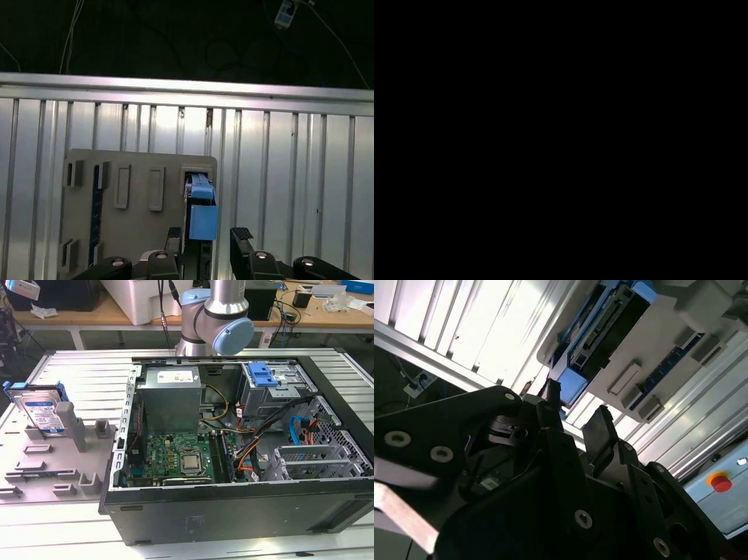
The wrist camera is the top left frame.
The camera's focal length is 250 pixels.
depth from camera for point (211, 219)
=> About 19.3 centimeters.
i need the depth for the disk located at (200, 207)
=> Maybe 19.4 centimeters.
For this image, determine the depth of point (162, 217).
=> 34.2 centimeters from the camera.
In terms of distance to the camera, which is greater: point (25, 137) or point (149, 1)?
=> I'd go with point (149, 1).
